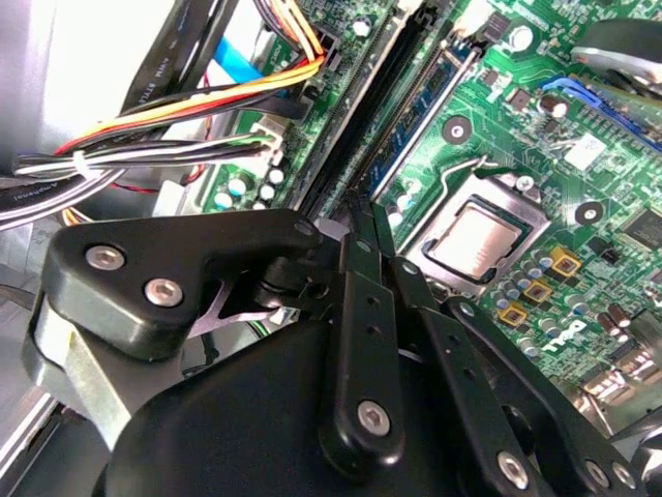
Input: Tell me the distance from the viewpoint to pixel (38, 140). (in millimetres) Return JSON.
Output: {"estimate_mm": 198}
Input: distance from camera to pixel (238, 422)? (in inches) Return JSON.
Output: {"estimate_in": 2.4}
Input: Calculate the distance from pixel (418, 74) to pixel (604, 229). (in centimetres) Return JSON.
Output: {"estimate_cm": 11.5}
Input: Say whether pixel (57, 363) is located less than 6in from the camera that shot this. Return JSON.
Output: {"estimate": true}
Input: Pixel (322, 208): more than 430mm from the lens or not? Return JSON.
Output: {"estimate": false}
